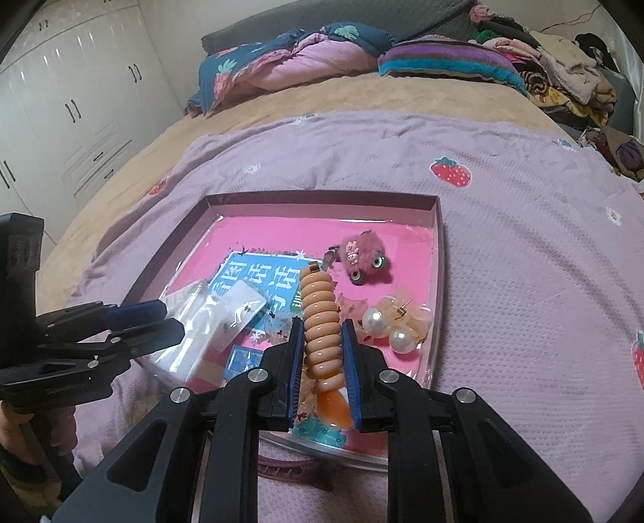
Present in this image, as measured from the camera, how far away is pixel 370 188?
298 millimetres

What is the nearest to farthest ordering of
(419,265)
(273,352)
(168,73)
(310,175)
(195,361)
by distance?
1. (273,352)
2. (195,361)
3. (419,265)
4. (310,175)
5. (168,73)

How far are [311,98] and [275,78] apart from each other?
397 mm

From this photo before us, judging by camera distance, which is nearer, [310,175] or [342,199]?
[342,199]

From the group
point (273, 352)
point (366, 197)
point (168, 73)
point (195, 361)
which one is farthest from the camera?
point (168, 73)

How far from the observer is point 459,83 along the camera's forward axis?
2.083 feet

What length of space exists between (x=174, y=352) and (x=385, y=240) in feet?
0.71

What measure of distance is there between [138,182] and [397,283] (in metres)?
0.90

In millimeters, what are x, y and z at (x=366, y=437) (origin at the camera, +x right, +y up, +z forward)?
(29, -115, 136)

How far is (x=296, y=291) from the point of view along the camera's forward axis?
0.734ft

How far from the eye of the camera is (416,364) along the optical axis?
0.522 ft

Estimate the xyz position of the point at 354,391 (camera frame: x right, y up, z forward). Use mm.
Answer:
(10, -42, 74)

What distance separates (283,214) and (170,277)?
16.5cm

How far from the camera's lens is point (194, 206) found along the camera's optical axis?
313mm

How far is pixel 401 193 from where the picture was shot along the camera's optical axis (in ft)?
0.77

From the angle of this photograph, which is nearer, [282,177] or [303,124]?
[282,177]

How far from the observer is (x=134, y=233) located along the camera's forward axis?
0.37 m

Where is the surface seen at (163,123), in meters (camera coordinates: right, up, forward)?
(-1.643, 1.440, 1.974)

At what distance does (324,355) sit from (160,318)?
0.15 meters

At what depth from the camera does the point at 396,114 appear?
451mm

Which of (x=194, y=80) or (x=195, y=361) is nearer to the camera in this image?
(x=195, y=361)

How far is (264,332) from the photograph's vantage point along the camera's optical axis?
0.21m

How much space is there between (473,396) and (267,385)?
0.214ft
